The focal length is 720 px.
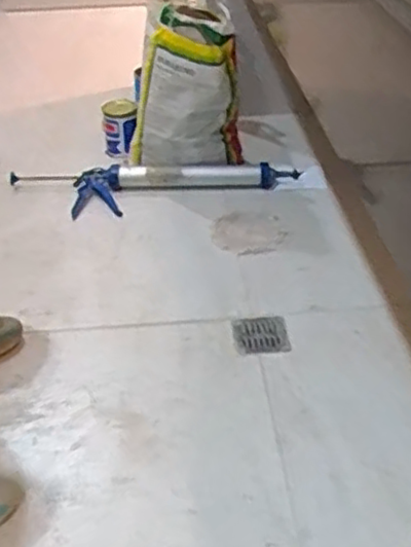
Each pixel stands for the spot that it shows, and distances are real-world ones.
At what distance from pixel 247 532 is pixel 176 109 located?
106.0 cm

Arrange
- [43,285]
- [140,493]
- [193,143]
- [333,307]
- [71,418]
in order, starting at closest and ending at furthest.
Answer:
1. [140,493]
2. [71,418]
3. [333,307]
4. [43,285]
5. [193,143]

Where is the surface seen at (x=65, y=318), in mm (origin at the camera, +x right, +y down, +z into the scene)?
(-285, 88, 1494)

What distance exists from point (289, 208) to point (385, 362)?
1.956ft

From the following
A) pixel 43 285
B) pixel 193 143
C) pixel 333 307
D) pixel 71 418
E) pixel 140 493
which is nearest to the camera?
pixel 140 493

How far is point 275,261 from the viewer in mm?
1651

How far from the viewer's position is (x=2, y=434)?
1.243m

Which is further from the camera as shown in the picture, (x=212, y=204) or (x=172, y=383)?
(x=212, y=204)

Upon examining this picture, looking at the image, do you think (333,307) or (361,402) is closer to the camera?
(361,402)

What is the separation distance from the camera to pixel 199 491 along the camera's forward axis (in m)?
1.150

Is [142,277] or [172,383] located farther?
[142,277]

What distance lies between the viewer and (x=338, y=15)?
1978 mm

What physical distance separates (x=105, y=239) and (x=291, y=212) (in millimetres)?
465

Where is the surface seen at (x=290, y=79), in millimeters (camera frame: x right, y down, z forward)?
(262, -597, 2182)

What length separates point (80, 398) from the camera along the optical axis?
1.319m

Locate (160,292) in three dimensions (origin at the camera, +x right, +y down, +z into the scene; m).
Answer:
(-0.096, 0.039, 1.565)

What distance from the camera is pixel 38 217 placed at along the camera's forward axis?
180.7 centimetres

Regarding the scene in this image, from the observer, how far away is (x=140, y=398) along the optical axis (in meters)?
1.315

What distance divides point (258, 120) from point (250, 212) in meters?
0.496

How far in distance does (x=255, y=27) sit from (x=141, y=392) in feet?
3.671

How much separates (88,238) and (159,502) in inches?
31.32

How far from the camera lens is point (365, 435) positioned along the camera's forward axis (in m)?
1.199

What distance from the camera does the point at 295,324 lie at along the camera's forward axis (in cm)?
147.6
